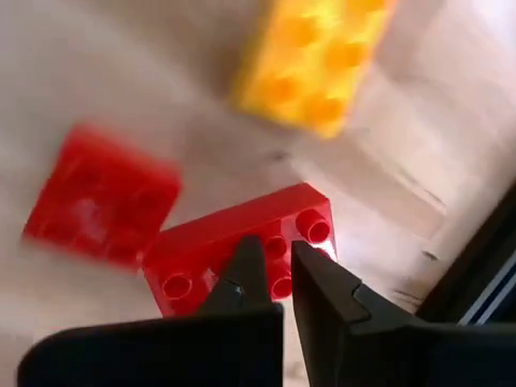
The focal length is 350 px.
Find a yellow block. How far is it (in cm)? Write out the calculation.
Location: (301, 75)
Opposite edges: (264, 31), (362, 75)
Apparent size = sqrt((362 - 264)**2 + (75 - 31)**2) = 107 px
Physical size ~ 3.2 cm
Depth = focal length * physical size / apparent size = 350 * 3.2 / 107 = 10.5 cm
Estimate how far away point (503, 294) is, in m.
0.19
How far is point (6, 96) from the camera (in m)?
0.09
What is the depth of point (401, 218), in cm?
16.1
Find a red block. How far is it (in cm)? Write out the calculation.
Location: (110, 192)
Opposite edges: (50, 176), (159, 227)
Apparent size = sqrt((159 - 50)**2 + (227 - 176)**2) = 120 px
Physical size ~ 3.0 cm
Depth = focal length * physical size / apparent size = 350 * 3.0 / 120 = 8.8 cm
